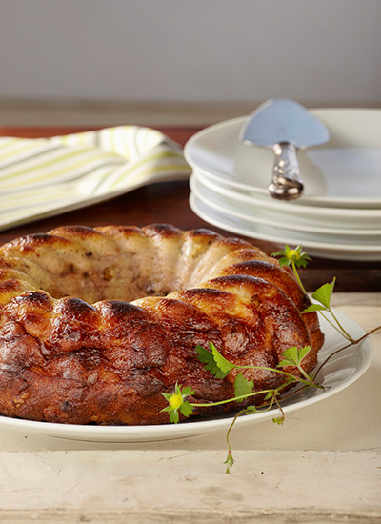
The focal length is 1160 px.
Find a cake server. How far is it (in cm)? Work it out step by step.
Location: (284, 141)
Edges: (279, 98), (290, 199)
Size in the image = √((290 - 279)² + (199 - 98)²) = 102 px
Physical size ≈ 9.2 cm
Distance = focal length · physical size / size in the image = 1160 · 9.2 / 102 = 104.6 cm
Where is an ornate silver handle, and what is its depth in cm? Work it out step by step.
Location: (286, 173)
Edges: (285, 143), (286, 199)
Size in the image = √((286 - 285)² + (199 - 143)²) = 56 px
Physical size ≈ 4.3 cm
Distance = focal length · physical size / size in the image = 1160 · 4.3 / 56 = 89.1 cm
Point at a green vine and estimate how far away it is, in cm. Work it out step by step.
Location: (286, 361)
Edges: (173, 422), (333, 287)
Size in the image = √((333 - 173)² + (422 - 287)²) = 209 px
Physical size ≈ 10.8 cm
Distance = focal length · physical size / size in the image = 1160 · 10.8 / 209 = 59.9 cm
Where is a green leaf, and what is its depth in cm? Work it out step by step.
Location: (213, 361)
Edges: (196, 346), (227, 373)
Size in the image = √((227 - 196)² + (373 - 346)²) = 41 px
Physical size ≈ 2.1 cm
Distance = focal length · physical size / size in the image = 1160 · 2.1 / 41 = 59.4 cm
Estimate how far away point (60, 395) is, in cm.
59.3
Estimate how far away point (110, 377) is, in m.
0.594
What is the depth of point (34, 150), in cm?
114.9
